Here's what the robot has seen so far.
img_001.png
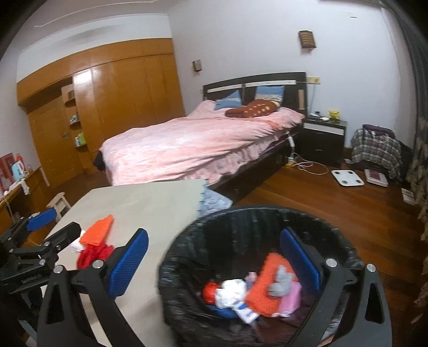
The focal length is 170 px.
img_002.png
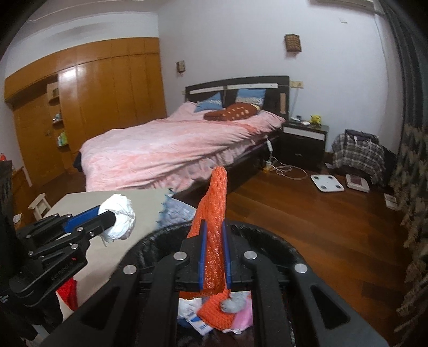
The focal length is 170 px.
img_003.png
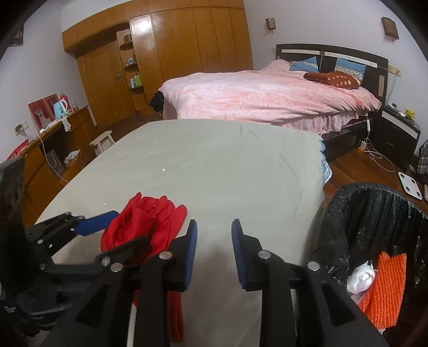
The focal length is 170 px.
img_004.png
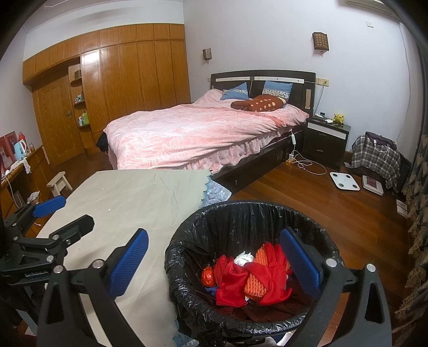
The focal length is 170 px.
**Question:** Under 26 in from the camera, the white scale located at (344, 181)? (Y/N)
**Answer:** N

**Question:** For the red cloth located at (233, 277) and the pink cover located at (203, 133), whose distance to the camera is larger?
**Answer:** The pink cover

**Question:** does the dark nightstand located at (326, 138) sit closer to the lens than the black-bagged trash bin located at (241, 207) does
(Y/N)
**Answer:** N

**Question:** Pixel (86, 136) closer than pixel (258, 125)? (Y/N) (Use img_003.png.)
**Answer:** N

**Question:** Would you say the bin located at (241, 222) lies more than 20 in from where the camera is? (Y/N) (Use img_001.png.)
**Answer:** N

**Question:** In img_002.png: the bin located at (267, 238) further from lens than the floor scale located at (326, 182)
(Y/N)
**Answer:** N

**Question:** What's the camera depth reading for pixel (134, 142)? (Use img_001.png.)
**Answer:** 46.8 in

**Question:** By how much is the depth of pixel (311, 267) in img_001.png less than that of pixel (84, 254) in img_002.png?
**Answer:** 1.2 in

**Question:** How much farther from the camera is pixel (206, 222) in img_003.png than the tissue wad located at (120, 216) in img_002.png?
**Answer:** 1.3 in

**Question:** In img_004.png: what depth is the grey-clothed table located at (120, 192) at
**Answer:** 19.9 in

